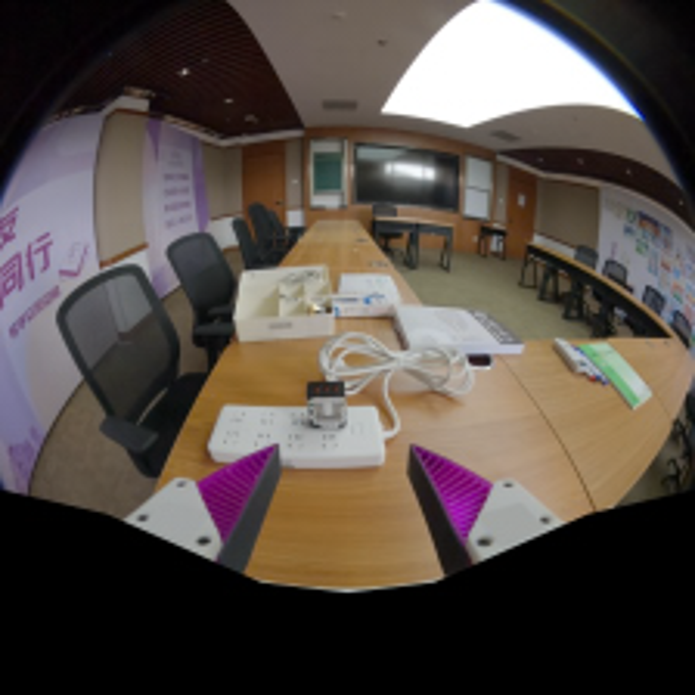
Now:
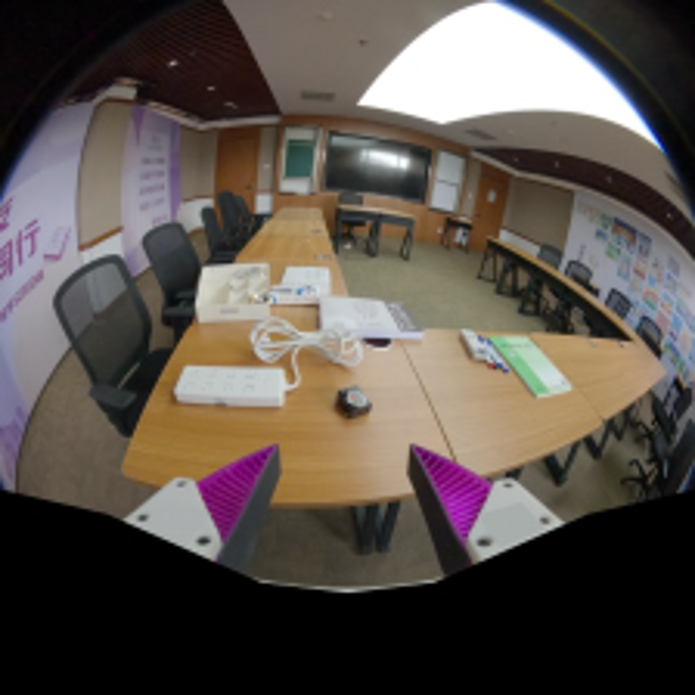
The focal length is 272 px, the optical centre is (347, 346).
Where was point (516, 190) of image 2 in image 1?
[544, 192]
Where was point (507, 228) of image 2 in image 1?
[539, 231]
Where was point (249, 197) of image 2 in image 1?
[280, 212]
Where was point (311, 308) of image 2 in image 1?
[385, 321]
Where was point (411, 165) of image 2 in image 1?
[437, 174]
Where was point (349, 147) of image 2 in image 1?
[375, 159]
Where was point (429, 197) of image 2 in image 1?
[462, 204]
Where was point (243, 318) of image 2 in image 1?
[299, 334]
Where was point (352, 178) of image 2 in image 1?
[381, 190]
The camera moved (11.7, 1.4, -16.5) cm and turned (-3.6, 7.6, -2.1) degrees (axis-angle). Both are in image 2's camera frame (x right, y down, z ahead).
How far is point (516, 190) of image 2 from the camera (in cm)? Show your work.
In image 1: (544, 192)
Lens distortion: too large to triangulate
Estimated depth ~ 522.1 cm
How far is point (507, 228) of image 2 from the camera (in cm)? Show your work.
In image 1: (539, 231)
Lens distortion: too large to triangulate
Estimated depth ~ 596.3 cm
